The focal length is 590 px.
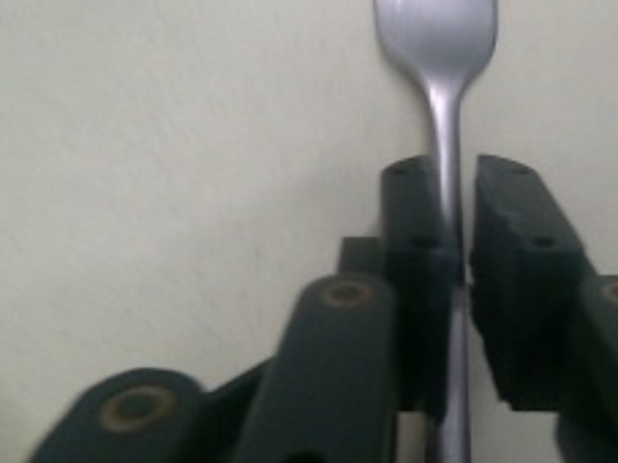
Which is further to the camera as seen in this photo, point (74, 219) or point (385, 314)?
point (74, 219)

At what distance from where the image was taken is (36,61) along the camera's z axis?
4.61 inches

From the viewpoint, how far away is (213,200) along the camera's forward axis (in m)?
0.116

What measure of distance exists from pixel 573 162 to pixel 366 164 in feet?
0.140

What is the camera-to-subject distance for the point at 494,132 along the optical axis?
11.5 centimetres

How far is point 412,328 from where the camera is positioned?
82 millimetres

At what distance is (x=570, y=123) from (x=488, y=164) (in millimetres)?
30

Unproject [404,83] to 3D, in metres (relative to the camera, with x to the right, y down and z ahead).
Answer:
(0.019, -0.029, 0.117)

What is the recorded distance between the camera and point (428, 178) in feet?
0.319

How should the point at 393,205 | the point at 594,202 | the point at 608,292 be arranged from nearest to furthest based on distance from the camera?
the point at 608,292 < the point at 393,205 < the point at 594,202

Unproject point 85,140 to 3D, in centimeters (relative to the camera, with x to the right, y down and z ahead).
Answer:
(-4.0, -1.6, 11.7)

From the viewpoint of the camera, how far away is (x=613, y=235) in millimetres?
115

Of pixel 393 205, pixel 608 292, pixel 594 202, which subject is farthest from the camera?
pixel 594 202

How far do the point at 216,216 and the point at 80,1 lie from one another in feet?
0.149

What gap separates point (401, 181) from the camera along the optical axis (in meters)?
0.097

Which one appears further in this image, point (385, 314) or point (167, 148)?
point (167, 148)

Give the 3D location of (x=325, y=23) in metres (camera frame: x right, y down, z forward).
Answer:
(0.004, -0.040, 0.117)

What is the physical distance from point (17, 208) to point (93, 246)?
14mm

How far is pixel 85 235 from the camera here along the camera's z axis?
116 mm

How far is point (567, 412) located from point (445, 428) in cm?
2.5

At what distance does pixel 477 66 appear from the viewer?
114mm

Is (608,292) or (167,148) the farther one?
(167,148)
